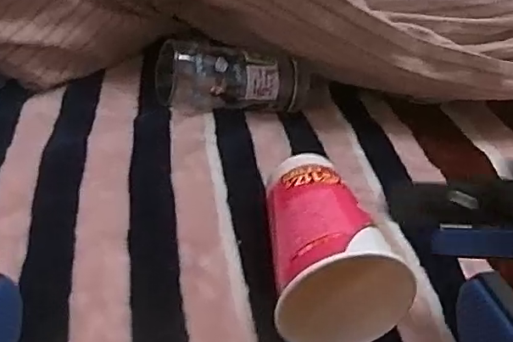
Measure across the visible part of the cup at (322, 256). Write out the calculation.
Real size ≈ 6.9 cm
Opposite edges: (276, 292), (372, 220)
Apparent size = √((372 − 276)² + (292 − 220)²) = 120 px
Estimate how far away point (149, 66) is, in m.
0.538
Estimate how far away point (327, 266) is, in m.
0.262
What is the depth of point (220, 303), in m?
0.307
